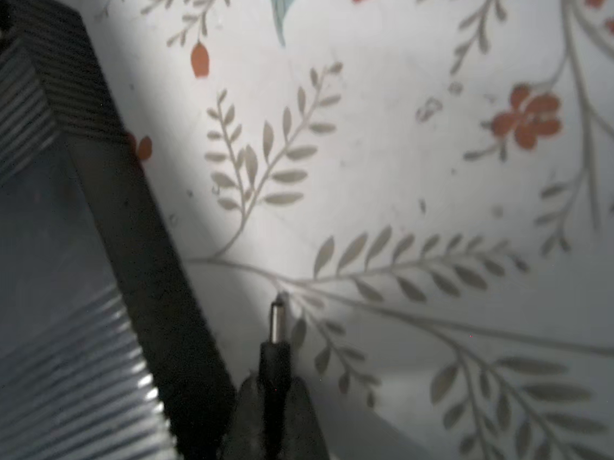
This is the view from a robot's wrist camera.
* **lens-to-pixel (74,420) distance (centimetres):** 8.8
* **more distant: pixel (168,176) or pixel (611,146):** pixel (168,176)
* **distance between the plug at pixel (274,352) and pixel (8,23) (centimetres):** 10.8
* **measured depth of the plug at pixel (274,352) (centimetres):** 9.5
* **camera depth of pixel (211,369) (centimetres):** 10.1
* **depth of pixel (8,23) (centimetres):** 8.7
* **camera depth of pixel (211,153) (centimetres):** 10.4
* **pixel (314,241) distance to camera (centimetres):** 9.8
